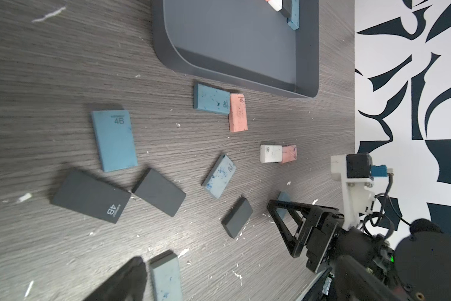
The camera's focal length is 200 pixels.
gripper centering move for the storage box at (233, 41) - Left: 0.4 centimetres, up: 9.7 centimetres
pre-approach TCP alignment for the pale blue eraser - Left: 6.7 centimetres, down: 9.7 centimetres
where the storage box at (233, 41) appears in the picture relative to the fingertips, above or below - Above
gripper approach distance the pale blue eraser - 5.6 centimetres
